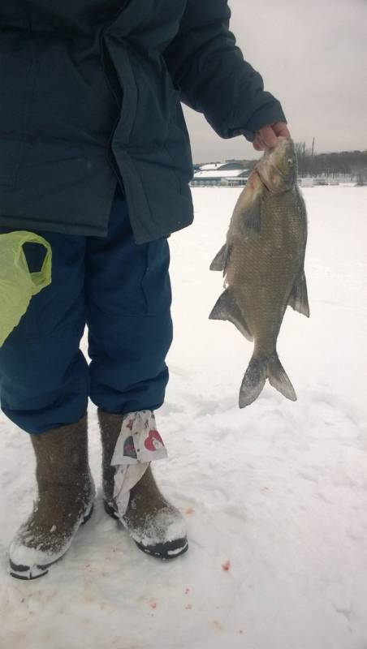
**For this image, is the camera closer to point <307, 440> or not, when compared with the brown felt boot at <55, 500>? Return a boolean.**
False

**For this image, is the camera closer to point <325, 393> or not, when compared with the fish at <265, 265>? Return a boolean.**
False

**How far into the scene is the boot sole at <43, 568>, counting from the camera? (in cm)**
Relative to the camera, the boot sole at <43, 568> sits at a depth of 113.5 centimetres.

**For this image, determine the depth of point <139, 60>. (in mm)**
Relative to the camera, point <139, 60> sits at a depth of 1088 millimetres.

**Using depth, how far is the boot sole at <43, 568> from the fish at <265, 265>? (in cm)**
A string stretched from the boot sole at <43, 568> to the fish at <265, 265> would measure 70.9 centimetres.

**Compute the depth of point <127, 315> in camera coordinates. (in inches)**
Point <127, 315> lies at roughly 47.1 inches from the camera.

